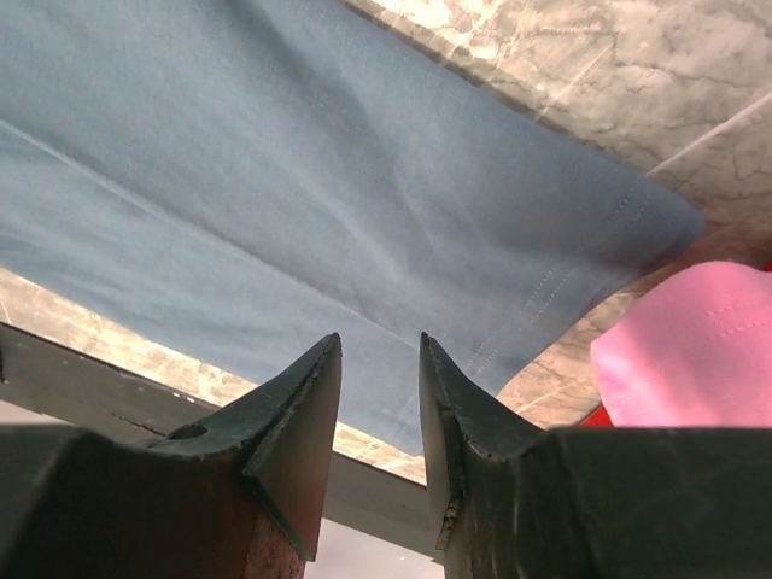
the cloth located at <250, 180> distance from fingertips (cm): 10
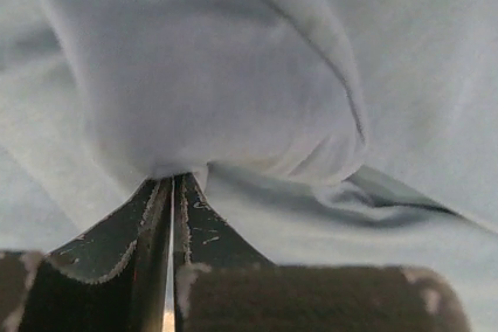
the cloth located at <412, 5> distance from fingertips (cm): 11
